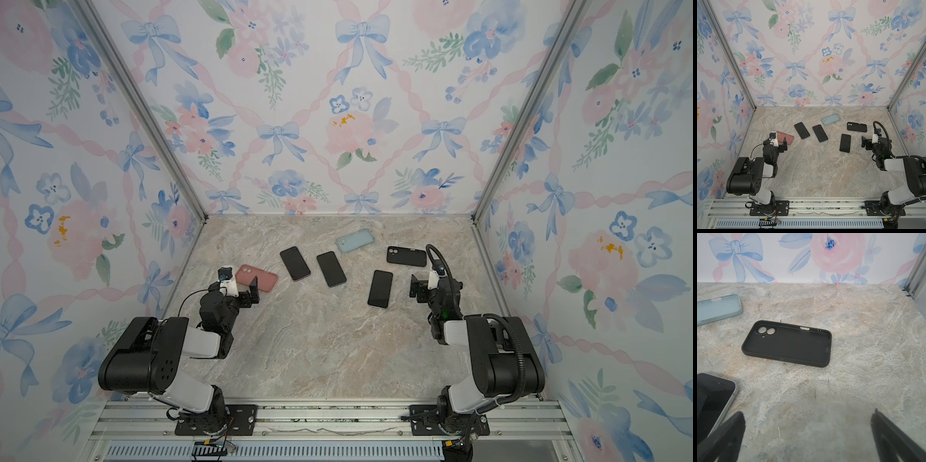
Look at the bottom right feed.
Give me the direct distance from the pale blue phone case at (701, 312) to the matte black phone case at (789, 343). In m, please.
0.222 meters

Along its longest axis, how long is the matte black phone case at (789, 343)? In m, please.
0.156 meters

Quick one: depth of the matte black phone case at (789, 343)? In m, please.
0.238 meters

